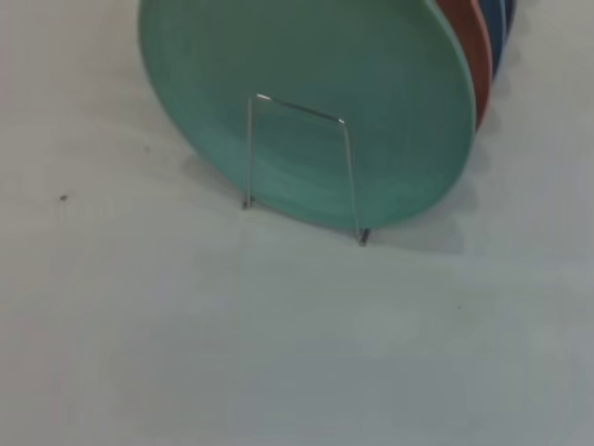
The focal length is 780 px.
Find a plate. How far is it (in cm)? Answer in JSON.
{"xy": [315, 105], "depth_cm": 48.9}
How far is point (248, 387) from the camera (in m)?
0.46
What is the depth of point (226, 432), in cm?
44.8
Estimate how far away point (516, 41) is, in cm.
63.2
